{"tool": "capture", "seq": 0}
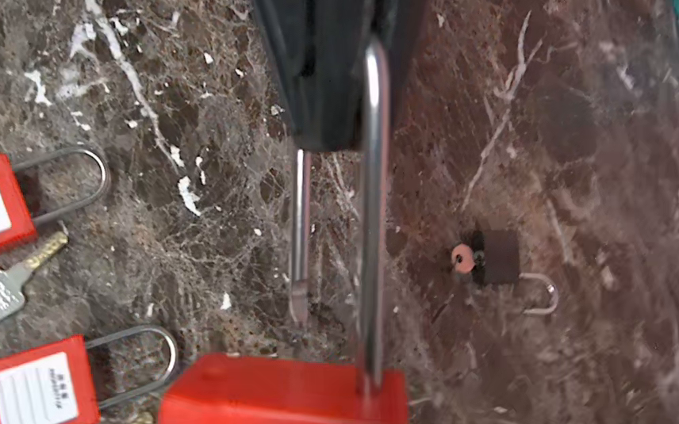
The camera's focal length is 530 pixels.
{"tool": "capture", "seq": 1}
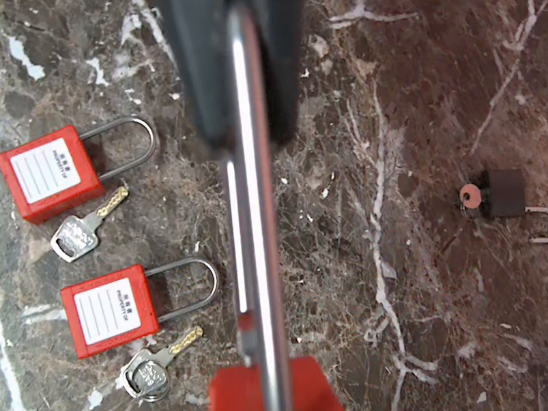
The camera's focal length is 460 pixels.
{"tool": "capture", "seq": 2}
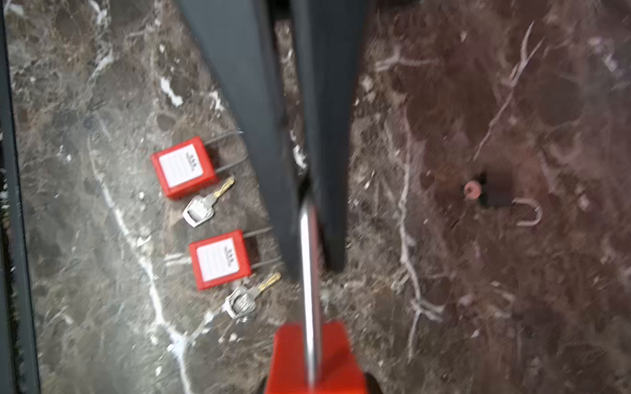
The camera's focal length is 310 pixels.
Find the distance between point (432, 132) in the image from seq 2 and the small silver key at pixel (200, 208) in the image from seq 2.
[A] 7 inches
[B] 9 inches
B
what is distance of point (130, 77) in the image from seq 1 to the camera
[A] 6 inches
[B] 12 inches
B
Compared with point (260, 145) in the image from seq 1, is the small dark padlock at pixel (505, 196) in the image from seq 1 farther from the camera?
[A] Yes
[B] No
A
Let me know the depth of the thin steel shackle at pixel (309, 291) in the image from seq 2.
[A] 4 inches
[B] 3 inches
B
